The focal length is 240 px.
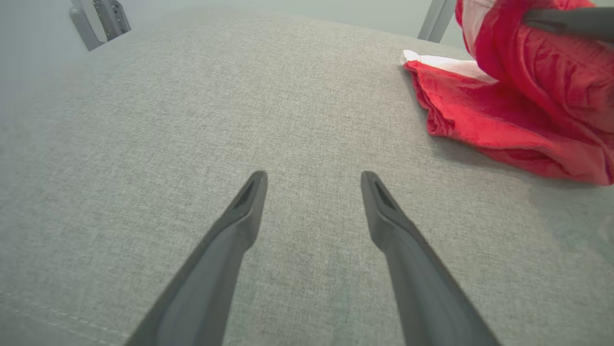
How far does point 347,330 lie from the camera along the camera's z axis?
120 mm

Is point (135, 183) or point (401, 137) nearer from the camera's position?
point (135, 183)

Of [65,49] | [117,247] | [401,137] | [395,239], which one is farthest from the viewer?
[65,49]

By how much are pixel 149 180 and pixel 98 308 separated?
76 mm

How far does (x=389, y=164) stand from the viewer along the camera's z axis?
0.18 metres

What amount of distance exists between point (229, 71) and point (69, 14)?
79.3 cm

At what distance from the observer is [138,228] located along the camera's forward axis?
0.451 feet

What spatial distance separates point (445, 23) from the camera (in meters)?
0.65

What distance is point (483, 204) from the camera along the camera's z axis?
16.6cm

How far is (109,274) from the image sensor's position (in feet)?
0.40

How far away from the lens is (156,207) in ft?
0.48

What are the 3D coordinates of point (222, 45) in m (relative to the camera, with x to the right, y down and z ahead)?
(-0.105, -0.145, 0.281)

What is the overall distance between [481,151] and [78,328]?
289 millimetres

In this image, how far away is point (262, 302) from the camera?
0.12 meters

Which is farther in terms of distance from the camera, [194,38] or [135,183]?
[194,38]

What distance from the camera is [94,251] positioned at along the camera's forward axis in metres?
0.13

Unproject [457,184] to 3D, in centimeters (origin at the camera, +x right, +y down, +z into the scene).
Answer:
(11.2, 1.5, 17.4)

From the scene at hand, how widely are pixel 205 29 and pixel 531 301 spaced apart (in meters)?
0.42

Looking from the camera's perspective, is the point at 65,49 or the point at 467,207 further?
the point at 65,49

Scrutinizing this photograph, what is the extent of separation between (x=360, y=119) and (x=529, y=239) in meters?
0.15

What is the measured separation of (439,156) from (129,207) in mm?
226

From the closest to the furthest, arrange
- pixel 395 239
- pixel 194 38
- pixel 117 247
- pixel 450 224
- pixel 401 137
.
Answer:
pixel 395 239
pixel 117 247
pixel 450 224
pixel 401 137
pixel 194 38

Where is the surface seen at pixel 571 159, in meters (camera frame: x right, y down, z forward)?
(0.192, -0.003, 0.162)
